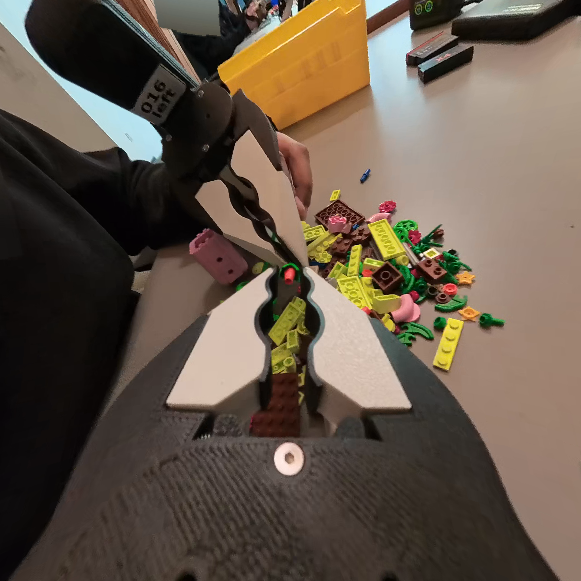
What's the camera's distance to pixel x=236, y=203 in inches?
7.1
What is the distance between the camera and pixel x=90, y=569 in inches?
1.5
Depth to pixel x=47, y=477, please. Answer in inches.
7.8
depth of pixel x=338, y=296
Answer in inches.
4.2
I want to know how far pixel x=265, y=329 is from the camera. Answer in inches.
8.0
